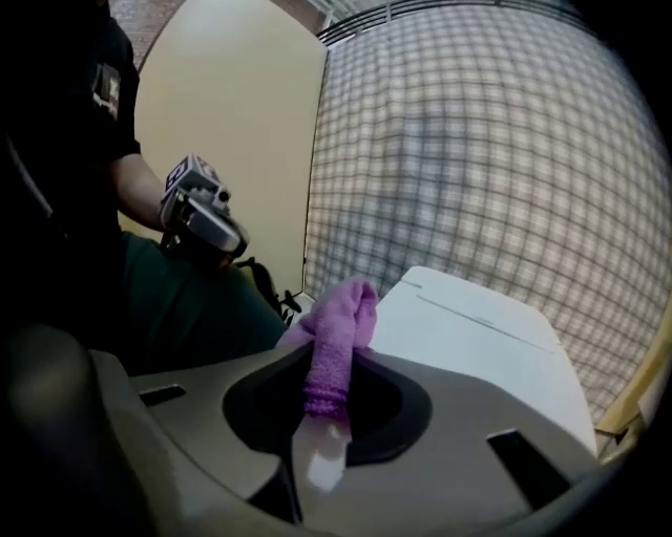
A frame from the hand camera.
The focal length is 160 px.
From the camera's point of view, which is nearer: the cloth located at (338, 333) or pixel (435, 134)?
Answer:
the cloth located at (338, 333)
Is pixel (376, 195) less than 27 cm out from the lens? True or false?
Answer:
false
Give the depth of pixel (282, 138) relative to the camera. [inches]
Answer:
26.6 in
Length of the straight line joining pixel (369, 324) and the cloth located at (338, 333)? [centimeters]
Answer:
2.7 cm
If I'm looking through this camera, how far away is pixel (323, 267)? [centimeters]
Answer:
90.8 cm
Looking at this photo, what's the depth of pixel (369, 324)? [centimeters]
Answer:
11.0 cm
